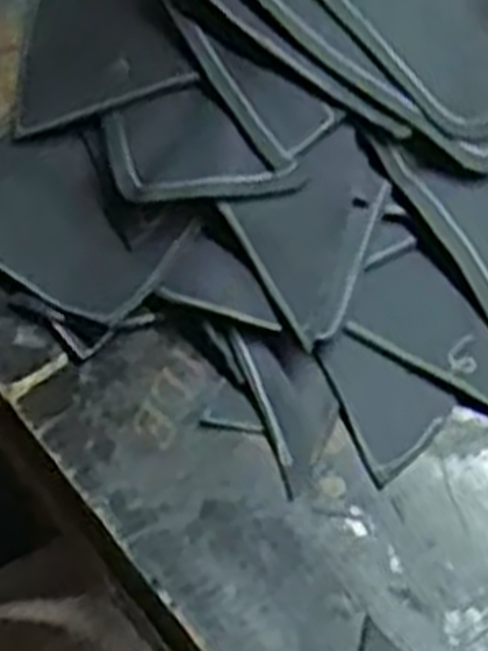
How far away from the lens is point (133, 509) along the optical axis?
0.370 metres

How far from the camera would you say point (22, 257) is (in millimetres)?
415

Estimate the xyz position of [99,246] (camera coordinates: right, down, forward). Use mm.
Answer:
(-48, -26, 408)

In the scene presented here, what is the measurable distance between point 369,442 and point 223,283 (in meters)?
0.069

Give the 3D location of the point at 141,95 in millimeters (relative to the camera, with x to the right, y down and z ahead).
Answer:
(-35, -77, 421)

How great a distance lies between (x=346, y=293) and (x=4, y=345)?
112mm

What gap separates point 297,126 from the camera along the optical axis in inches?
15.67

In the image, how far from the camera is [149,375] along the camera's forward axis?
0.394 meters

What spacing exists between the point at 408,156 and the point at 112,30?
11.7 cm

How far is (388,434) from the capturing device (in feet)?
1.244

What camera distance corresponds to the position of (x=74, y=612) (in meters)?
0.536

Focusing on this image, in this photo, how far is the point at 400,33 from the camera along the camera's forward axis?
0.419 meters

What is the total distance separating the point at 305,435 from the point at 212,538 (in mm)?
43

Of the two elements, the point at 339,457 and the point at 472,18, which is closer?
the point at 339,457

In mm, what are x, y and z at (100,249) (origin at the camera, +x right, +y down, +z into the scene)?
(-47, -25, 407)

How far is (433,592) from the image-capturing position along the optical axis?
1.162ft

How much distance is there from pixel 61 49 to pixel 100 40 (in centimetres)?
1.7

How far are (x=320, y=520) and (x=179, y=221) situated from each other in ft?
0.351

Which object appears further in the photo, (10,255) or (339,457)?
(10,255)

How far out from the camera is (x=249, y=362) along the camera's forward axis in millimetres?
390
